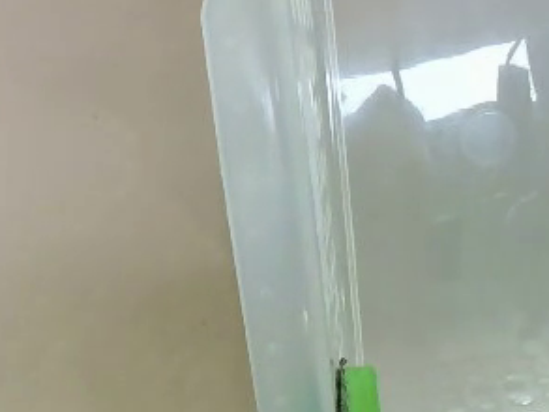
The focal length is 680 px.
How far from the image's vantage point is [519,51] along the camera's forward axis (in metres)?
0.18

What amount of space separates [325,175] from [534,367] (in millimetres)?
94

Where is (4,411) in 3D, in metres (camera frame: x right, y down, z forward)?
(-0.110, 0.083, 0.253)

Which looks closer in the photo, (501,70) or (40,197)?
(501,70)

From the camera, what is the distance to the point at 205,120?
0.681ft

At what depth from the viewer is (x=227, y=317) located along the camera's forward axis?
22.4 centimetres

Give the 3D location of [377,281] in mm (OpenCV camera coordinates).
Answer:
(32, 24, 209)

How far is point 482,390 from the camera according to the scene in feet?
0.70

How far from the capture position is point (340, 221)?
20.5 centimetres

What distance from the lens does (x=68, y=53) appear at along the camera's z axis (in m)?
0.21

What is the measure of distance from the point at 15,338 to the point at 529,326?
7.21 inches

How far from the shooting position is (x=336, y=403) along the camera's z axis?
120 mm

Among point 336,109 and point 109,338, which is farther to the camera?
point 109,338

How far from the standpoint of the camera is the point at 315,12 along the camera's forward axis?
0.632 ft

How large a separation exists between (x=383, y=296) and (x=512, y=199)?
50mm

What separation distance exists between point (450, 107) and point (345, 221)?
4.7cm

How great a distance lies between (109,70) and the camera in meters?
0.21

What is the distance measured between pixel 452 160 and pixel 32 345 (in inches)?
6.46

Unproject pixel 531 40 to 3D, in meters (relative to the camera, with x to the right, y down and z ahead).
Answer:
(0.073, -0.048, 0.181)

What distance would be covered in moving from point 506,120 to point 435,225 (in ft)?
0.12

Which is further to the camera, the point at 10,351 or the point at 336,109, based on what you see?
the point at 10,351
